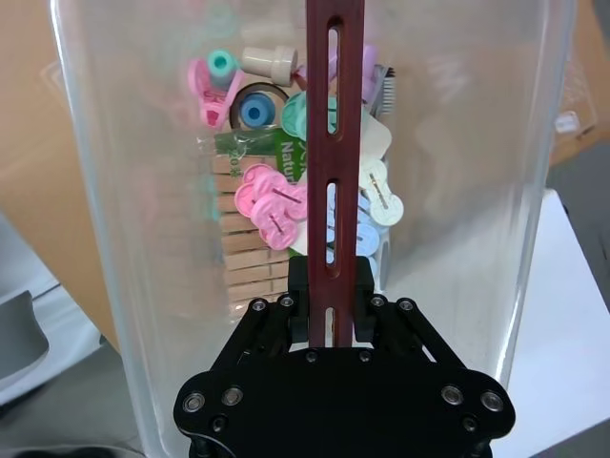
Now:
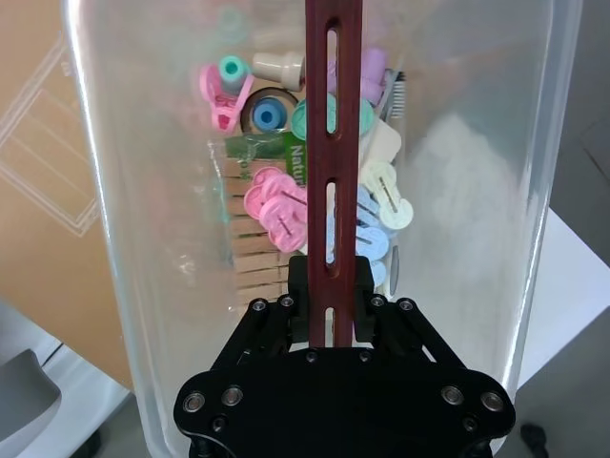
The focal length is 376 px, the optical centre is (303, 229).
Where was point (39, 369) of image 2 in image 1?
[33, 318]
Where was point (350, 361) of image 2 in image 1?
on the gripper
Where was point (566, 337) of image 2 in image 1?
[575, 429]
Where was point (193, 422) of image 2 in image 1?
on the gripper
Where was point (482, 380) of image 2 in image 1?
on the gripper
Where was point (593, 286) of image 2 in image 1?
out of view
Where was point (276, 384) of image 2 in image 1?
on the gripper
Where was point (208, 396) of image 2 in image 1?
on the gripper
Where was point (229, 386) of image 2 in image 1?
on the gripper
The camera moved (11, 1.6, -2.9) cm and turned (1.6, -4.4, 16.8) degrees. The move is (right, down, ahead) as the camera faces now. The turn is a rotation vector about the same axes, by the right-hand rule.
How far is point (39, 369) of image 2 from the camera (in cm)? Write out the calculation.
Match in image 1: (33, 318)
Lens distortion: small
With the camera's turn undone = (33, 318) rotated by (-1.6, 4.4, -16.8) degrees = (108, 392)
Shift in x = 108 − 39 = 69 px
Pixels from centre = 108 − 303 = -195 px
Depth = (focal length × move right − pixels from centre × move ahead) ÷ shift = (376 × 11 − (-195) × (-2.9)) ÷ 69 = (4136 − 565.5) ÷ 69 = 3570.5 ÷ 69 = 51.7 cm
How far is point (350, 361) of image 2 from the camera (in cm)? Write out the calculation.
Match in image 1: it moves with the camera, so can't triangulate
Depth by eye ≈ 11.9 cm
